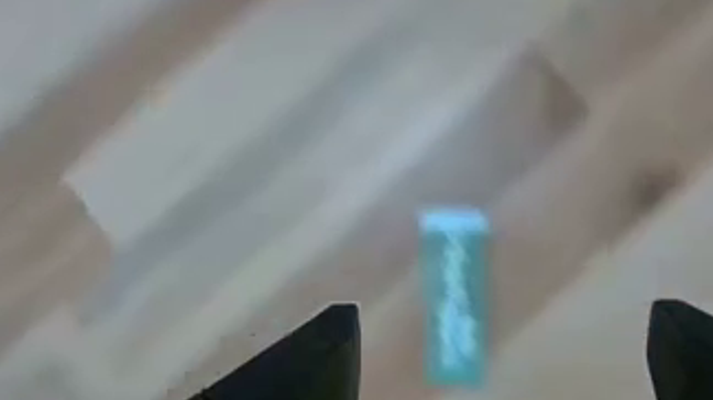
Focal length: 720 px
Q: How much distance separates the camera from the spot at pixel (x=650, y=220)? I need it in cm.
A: 26.6 centimetres
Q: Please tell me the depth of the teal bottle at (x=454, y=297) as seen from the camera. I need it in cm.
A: 27.1 centimetres
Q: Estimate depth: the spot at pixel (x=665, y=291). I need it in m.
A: 0.260 metres
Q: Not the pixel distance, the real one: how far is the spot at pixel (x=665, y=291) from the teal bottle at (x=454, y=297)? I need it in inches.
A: 3.2 inches
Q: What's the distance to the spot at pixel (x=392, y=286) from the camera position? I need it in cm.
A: 28.5 centimetres
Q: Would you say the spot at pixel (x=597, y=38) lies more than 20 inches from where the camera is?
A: No
